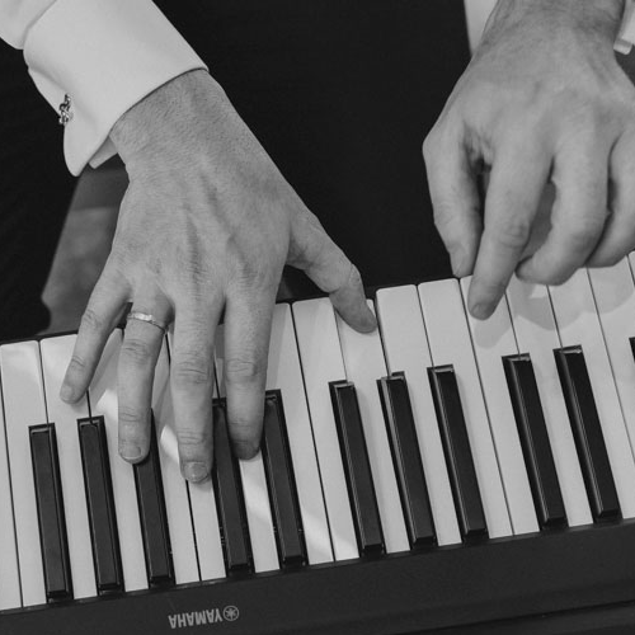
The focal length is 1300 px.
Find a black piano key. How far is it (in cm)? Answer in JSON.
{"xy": [100, 504], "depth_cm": 68.9}
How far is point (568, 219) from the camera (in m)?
0.68
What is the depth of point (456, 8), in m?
0.91
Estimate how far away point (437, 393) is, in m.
0.70
